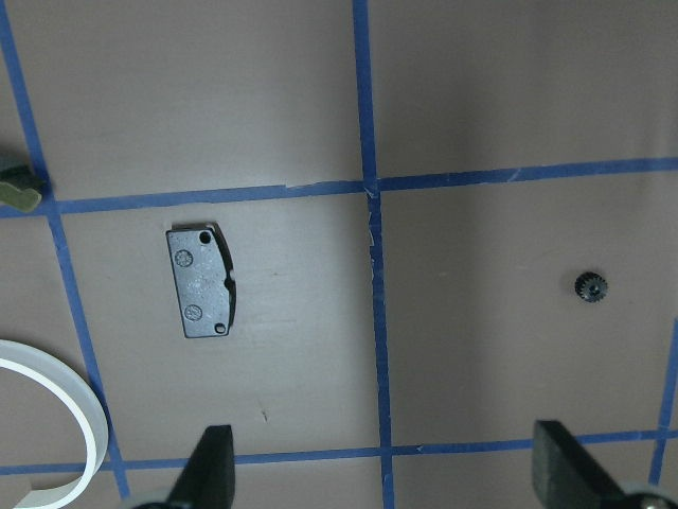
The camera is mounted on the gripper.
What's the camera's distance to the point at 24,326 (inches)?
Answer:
15.5
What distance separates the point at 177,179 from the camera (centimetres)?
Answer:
35.6
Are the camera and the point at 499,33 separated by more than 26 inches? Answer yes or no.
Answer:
No.
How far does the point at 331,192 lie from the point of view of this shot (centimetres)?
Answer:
35.8
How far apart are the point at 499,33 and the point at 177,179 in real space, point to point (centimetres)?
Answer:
24.3
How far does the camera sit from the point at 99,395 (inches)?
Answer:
16.4
